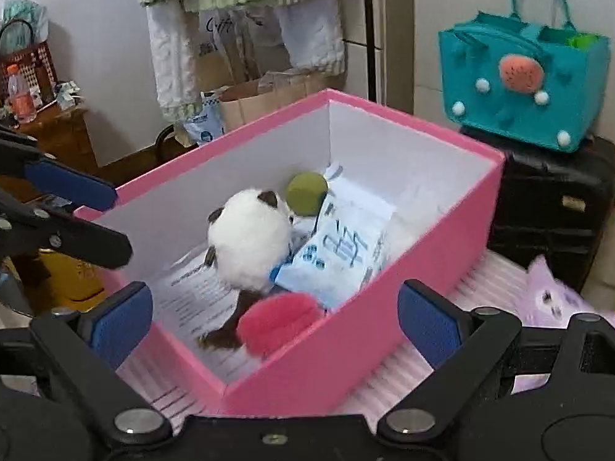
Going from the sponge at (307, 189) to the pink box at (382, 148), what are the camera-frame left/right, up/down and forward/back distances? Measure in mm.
Right by 74 mm, up by 41 mm, back by 8 mm.
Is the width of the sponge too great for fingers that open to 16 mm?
Yes.
